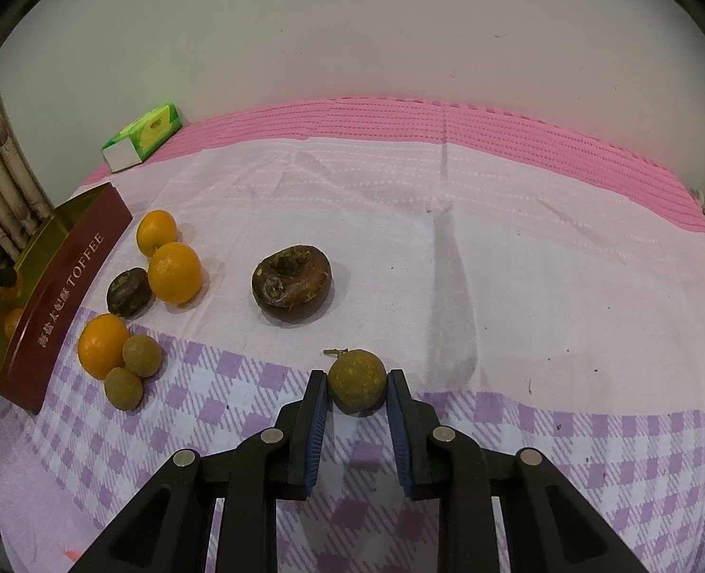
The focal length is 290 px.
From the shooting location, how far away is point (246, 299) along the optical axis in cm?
16.2

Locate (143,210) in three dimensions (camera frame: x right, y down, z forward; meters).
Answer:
(-0.227, -0.086, 0.252)

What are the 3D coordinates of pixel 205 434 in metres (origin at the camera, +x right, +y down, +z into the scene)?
(-0.071, 0.070, 0.115)

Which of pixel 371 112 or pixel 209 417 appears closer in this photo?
pixel 209 417

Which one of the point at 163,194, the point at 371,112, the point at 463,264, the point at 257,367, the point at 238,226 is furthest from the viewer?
the point at 371,112

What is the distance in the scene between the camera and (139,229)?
0.179 m

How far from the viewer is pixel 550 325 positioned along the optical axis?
0.134 meters

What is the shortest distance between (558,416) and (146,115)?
644 mm

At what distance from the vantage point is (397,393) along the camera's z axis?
0.098 m

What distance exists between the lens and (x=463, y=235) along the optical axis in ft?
0.580

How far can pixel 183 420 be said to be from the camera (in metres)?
0.119

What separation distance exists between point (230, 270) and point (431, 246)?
0.127 metres

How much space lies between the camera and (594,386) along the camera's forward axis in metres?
0.109

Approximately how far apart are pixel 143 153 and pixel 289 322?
44.6 centimetres

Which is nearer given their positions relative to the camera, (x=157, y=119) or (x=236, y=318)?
(x=236, y=318)

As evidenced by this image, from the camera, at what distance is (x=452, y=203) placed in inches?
7.80

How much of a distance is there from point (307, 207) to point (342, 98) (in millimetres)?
271

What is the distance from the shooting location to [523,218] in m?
0.187

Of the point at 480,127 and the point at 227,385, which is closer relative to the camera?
the point at 227,385

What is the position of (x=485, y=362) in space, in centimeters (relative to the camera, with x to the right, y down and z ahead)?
(6.3, 3.5, 12.6)

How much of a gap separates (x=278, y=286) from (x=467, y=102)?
382 millimetres

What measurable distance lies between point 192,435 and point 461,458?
0.123 metres

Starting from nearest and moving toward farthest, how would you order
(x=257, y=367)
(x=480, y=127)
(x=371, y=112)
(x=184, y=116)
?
(x=257, y=367), (x=480, y=127), (x=371, y=112), (x=184, y=116)
